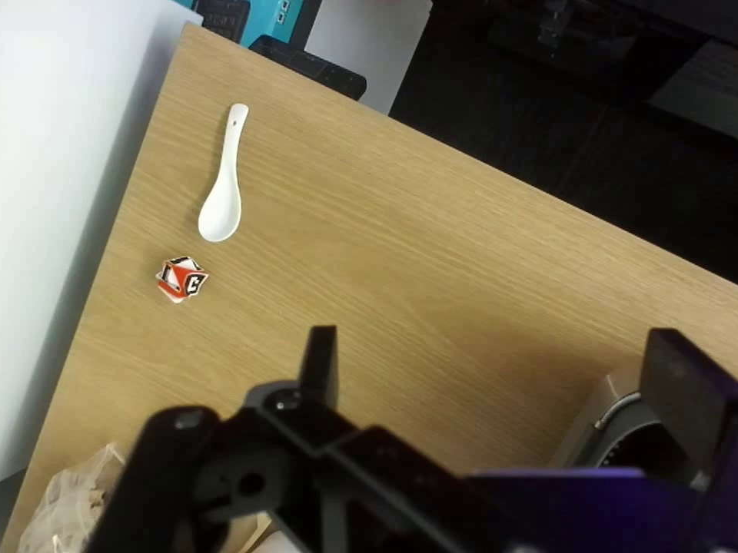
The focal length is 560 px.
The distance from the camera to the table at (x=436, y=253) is 533 mm.
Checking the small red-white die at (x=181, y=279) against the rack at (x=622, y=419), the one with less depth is the rack.
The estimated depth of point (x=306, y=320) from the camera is 578 mm.
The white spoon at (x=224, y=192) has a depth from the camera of 576 mm.
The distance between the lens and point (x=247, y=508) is 115 mm.
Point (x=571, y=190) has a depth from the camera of 1213 mm.
